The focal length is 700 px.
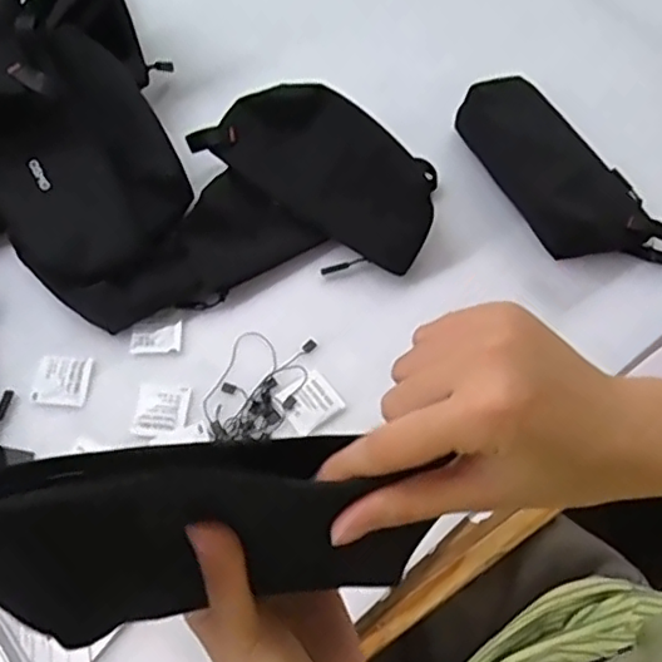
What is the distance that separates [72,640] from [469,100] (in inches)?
20.01

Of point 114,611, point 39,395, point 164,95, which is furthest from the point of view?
point 164,95

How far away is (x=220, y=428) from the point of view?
1.713 ft

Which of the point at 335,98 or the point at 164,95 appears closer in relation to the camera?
the point at 335,98

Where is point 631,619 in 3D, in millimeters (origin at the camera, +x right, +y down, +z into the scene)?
(211, 203, 493)

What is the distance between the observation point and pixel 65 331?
56.0 centimetres

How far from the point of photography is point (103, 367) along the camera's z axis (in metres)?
0.546

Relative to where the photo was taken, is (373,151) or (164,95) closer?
(373,151)

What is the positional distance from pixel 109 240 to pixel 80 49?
0.165 metres

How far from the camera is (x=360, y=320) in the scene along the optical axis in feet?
1.829

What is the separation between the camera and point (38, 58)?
55.6 cm

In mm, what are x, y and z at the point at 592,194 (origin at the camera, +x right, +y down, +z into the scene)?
(209, -109, 562)

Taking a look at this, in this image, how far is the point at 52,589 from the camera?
0.253 meters

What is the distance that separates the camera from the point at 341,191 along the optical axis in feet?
1.867

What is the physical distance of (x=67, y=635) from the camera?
0.262 meters

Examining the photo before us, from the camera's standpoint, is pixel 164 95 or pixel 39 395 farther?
pixel 164 95

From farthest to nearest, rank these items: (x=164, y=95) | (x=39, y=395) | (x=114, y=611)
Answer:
1. (x=164, y=95)
2. (x=39, y=395)
3. (x=114, y=611)

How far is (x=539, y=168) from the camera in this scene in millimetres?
572

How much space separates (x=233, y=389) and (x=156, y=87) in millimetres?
330

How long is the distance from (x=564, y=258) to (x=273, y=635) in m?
0.394

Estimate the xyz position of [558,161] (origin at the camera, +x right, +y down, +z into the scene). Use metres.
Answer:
(0.185, -0.138, 0.569)

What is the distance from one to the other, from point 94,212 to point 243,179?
122 millimetres

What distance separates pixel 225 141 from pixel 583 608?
46.0 cm
